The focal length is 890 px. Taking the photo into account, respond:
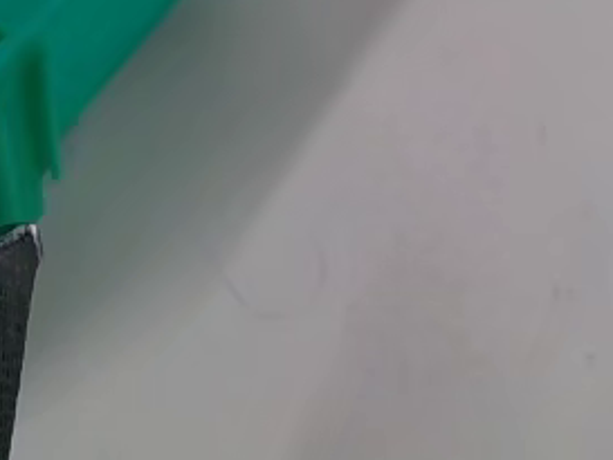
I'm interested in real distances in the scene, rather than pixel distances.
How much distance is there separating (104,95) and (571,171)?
130mm

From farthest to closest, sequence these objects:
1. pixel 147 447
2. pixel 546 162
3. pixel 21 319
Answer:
pixel 546 162 > pixel 147 447 > pixel 21 319

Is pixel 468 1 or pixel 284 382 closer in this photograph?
pixel 284 382

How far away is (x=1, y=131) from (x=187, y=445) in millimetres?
82

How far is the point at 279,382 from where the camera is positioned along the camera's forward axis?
207mm

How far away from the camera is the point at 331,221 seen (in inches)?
9.02

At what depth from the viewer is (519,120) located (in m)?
0.26

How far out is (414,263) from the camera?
0.23m

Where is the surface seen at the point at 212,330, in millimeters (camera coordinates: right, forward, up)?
(-22, 208, -24)

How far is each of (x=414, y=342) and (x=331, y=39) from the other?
9.0cm

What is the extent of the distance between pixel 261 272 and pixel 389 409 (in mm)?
44

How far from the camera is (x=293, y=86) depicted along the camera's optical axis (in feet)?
0.80

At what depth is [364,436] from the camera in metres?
0.21

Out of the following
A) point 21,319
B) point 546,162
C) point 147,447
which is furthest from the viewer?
point 546,162

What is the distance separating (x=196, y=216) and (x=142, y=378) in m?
0.04

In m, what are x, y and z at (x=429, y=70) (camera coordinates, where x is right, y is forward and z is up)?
(0.035, 0.258, 0.046)

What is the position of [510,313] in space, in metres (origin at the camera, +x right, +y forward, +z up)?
(0.051, 0.230, -0.021)

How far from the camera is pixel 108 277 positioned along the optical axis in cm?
20.6

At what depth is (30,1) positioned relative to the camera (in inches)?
5.69

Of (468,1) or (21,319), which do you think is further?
(468,1)

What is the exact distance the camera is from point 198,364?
203 millimetres

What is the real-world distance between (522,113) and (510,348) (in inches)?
2.85

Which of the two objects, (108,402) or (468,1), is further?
(468,1)
